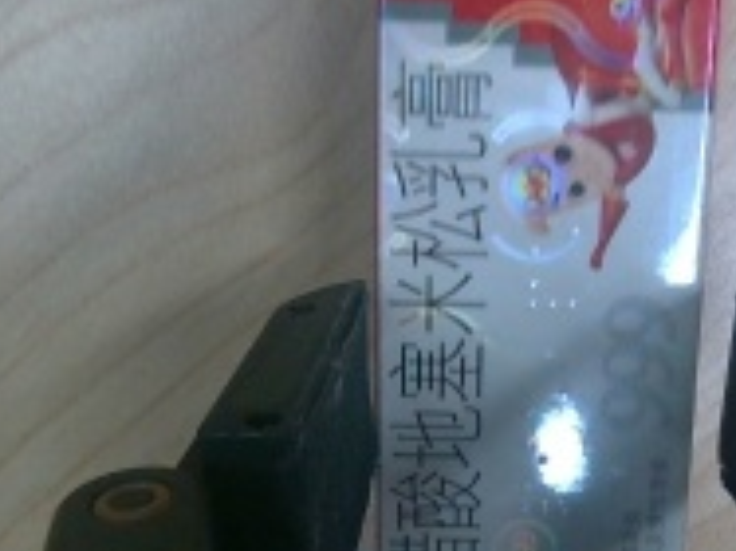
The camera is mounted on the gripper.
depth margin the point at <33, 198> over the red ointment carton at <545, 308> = 47 millimetres
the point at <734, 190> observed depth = 120 millimetres
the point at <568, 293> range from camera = 85 millimetres
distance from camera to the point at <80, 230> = 133 millimetres
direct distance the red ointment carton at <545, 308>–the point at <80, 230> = 77 millimetres
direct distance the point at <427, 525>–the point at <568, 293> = 29 millimetres
